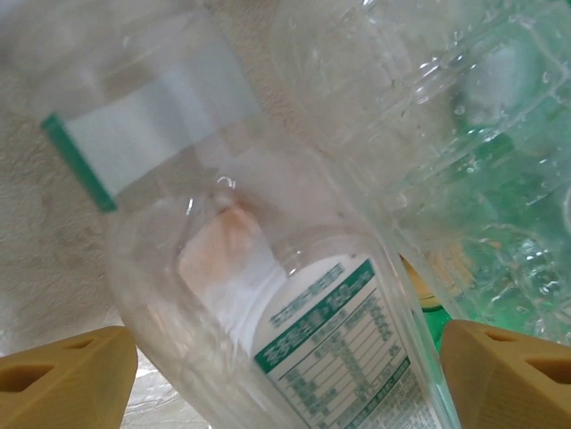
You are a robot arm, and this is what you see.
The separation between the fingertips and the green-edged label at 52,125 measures 3 inches.
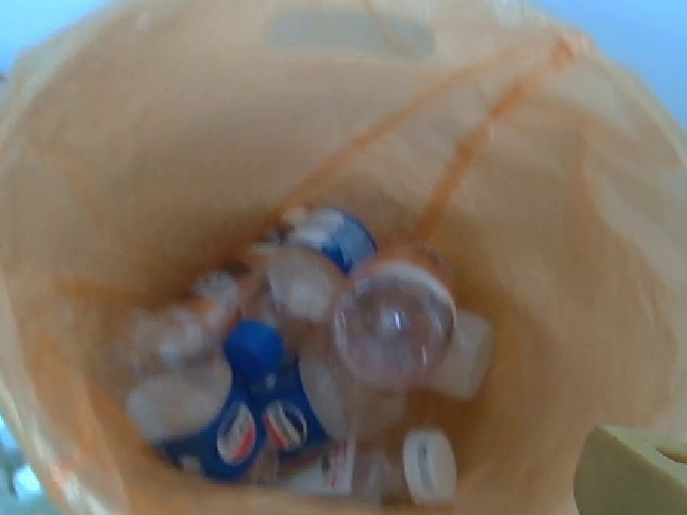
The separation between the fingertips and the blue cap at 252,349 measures 8 inches.
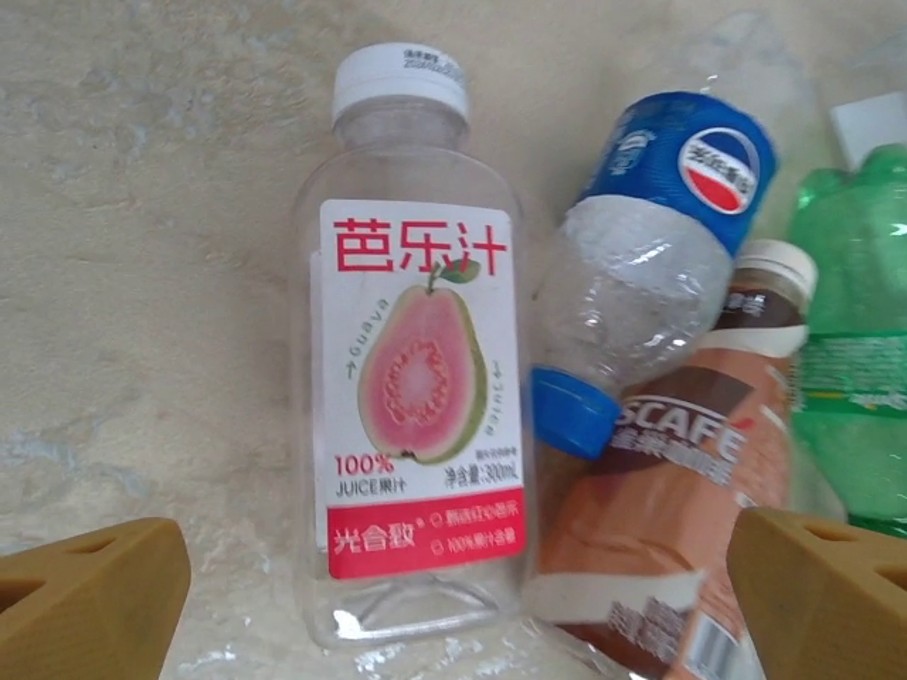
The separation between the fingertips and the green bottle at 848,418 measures 7 inches.
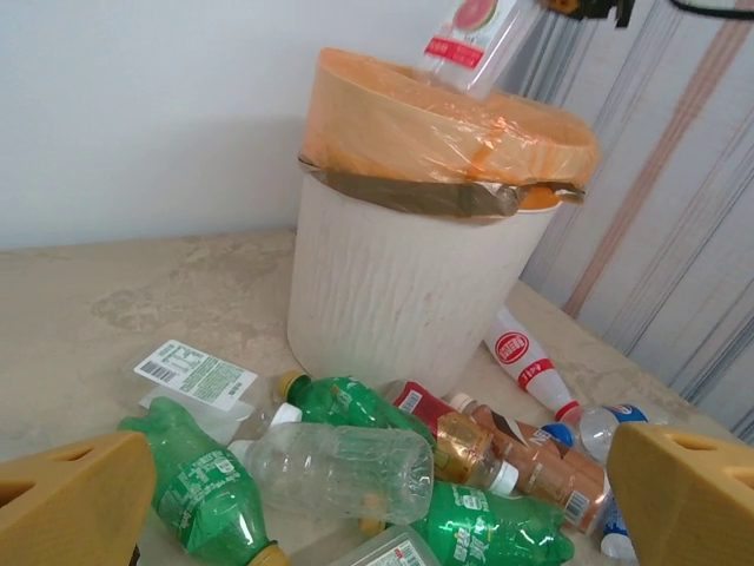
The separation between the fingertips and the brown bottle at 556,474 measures 15 inches.
